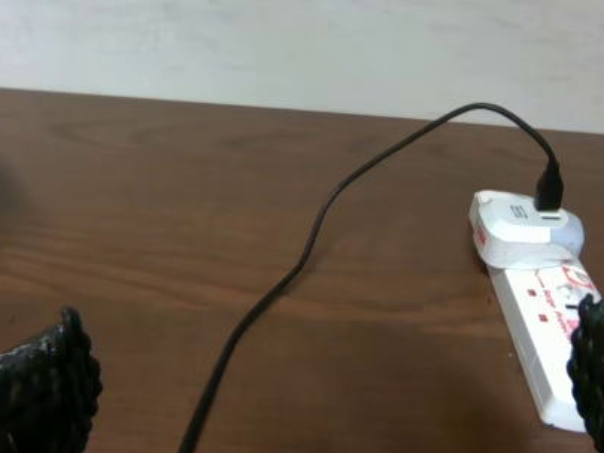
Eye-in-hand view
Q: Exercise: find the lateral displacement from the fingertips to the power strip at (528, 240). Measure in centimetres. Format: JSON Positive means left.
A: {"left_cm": -13.6}
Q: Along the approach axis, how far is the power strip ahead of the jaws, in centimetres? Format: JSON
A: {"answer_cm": 20.7}
